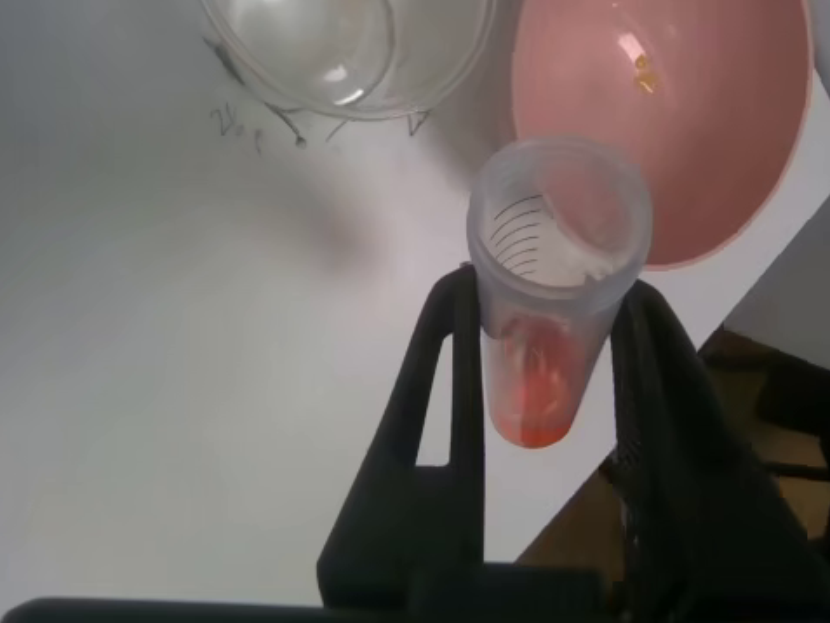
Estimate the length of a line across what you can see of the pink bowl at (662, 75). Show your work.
Actual size ≈ 13.1 cm
Edge pixels: (517, 131), (799, 131)
Apparent size = 799 - 517 = 282 px
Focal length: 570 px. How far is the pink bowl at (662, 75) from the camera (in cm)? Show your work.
Distance from the camera = focal length * actual size / apparent size = 570 * 13.1 / 282 = 26.5 cm
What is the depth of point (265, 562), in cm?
29.5
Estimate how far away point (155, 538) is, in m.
0.27
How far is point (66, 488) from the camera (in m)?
0.25
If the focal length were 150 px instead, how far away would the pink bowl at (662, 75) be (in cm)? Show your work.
Distance from the camera = focal length * actual size / apparent size = 150 * 13.1 / 282 = 7.0 cm
